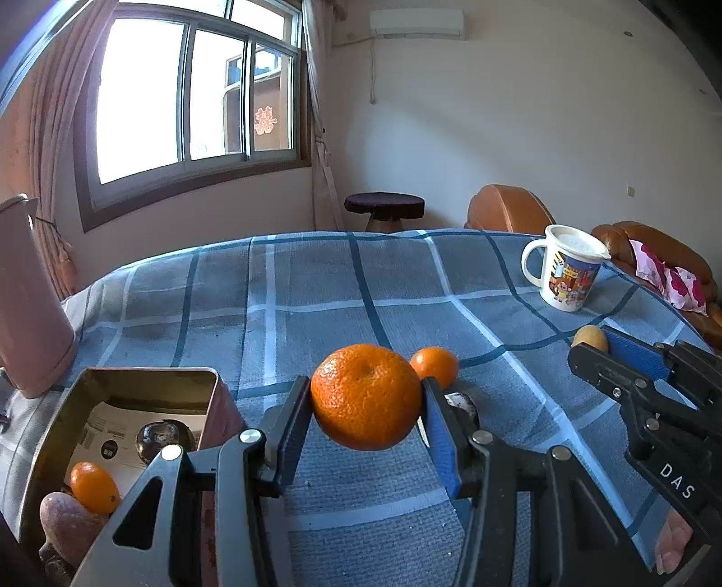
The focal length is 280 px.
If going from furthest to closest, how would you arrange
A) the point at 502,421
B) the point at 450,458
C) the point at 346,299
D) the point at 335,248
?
the point at 335,248 > the point at 346,299 > the point at 502,421 > the point at 450,458

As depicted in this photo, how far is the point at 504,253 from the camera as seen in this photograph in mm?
370

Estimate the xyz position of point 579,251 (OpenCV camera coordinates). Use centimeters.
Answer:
(26.4, -7.4, 25.8)

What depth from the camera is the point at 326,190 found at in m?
2.228

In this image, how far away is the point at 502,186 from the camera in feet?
4.162

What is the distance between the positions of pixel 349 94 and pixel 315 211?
1190 millimetres

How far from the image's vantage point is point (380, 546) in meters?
0.107

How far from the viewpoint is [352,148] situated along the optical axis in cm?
223.7

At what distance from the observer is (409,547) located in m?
0.106

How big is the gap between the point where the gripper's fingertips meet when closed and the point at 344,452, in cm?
6.3

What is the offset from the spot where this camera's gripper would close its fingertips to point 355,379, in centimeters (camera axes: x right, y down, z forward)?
(-0.3, -0.9, -2.9)

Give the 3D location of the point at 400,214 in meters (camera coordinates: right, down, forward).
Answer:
(0.276, -0.719, 1.958)

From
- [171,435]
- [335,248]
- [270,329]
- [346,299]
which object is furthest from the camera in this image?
[335,248]

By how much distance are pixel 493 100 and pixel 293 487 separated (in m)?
2.652

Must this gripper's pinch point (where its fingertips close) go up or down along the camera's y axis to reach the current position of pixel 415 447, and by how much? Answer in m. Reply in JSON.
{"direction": "down", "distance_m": 0.054}

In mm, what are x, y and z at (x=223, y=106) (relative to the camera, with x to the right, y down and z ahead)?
(-843, -1234, 1168)

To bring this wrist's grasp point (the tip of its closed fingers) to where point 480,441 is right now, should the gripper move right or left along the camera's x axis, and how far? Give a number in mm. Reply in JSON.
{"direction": "right", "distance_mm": 36}

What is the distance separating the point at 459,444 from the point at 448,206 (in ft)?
8.256

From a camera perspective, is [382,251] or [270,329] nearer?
[270,329]

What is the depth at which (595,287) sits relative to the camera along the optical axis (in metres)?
0.320

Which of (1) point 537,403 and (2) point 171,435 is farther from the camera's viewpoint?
(1) point 537,403

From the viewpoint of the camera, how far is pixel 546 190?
1.881 metres

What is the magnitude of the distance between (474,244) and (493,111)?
2262 mm

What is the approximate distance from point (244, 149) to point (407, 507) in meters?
1.931

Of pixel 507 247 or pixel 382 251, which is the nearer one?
pixel 382 251

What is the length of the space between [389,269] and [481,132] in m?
2.301

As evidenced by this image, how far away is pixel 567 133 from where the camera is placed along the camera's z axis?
1.530 metres
